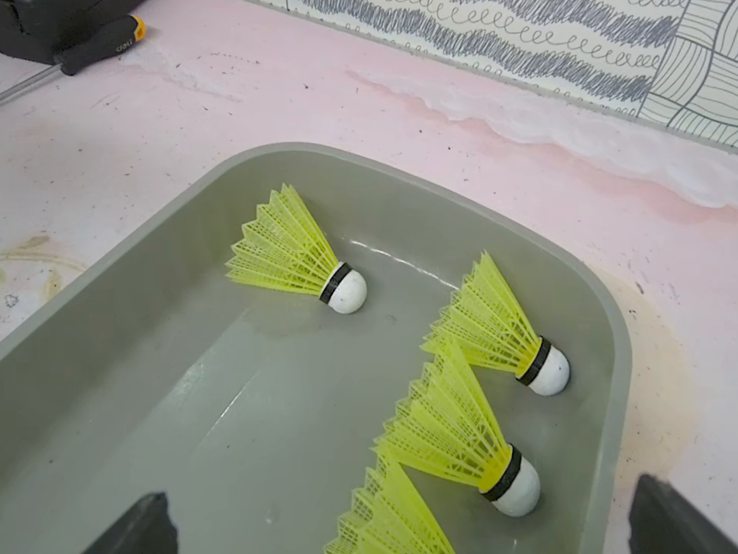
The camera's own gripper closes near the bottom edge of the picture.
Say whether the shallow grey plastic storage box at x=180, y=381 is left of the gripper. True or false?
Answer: True.
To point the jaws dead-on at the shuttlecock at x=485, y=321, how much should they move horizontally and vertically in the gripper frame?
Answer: 0.044 meters right, then 0.077 meters down.
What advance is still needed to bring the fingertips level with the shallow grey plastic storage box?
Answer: ~0.156 meters.
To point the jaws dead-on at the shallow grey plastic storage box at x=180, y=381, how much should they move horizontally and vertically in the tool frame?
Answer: 0.125 meters left, then 0.113 meters down.
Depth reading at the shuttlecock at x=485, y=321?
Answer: ~0.273 meters.
